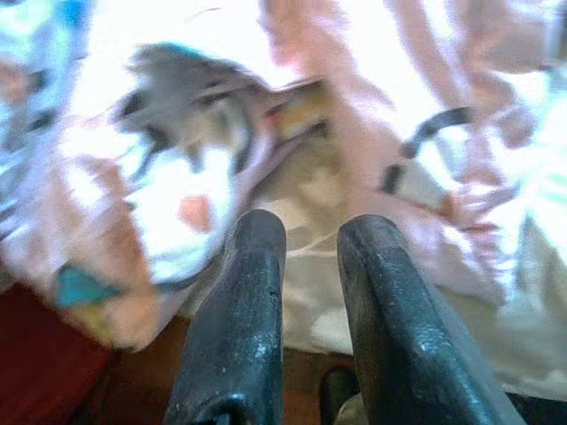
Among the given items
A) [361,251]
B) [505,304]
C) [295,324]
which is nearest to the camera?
[361,251]

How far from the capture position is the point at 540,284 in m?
0.240

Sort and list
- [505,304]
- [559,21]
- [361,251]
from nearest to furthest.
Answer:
[361,251] < [559,21] < [505,304]

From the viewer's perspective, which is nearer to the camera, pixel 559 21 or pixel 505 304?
pixel 559 21

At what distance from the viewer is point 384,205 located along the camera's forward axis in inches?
9.47

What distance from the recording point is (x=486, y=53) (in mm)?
210

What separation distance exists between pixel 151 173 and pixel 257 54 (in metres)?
0.101

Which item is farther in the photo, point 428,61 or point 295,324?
point 295,324

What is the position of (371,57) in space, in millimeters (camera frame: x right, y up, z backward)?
(52, 93, -210)

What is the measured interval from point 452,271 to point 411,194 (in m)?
0.063

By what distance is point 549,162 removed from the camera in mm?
252

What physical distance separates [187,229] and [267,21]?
145mm

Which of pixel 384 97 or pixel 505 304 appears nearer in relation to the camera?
pixel 384 97

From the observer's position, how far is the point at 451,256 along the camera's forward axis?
23.6 centimetres

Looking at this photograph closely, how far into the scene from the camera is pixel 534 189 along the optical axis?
235 millimetres

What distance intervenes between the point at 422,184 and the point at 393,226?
0.142 m

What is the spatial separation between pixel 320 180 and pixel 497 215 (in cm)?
12.0

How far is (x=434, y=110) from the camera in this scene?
8.33 inches

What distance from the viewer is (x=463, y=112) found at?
0.705ft

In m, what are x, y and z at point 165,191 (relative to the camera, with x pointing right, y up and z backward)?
(-0.077, 0.014, -0.229)

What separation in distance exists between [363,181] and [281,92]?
0.082 meters

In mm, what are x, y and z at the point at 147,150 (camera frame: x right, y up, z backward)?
(-89, 41, -231)

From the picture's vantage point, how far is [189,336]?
2.42 inches
